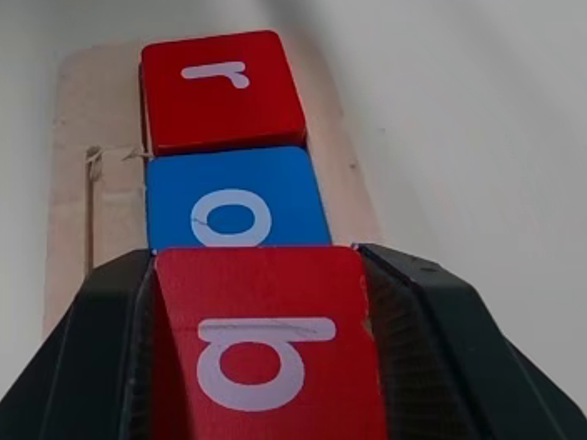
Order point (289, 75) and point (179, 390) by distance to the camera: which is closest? point (179, 390)
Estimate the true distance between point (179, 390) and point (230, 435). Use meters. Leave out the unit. 0.009
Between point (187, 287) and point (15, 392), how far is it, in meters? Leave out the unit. 0.032
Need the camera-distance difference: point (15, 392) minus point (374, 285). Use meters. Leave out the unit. -0.032
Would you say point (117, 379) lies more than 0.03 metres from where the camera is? Yes
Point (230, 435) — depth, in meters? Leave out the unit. 0.082
